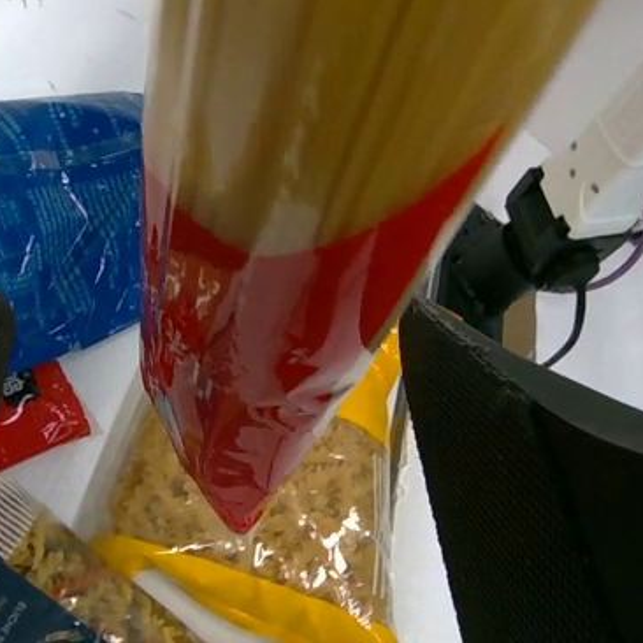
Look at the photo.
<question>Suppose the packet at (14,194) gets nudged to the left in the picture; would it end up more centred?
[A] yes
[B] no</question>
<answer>[B]</answer>
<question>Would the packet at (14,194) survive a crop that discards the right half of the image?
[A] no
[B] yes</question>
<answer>[B]</answer>
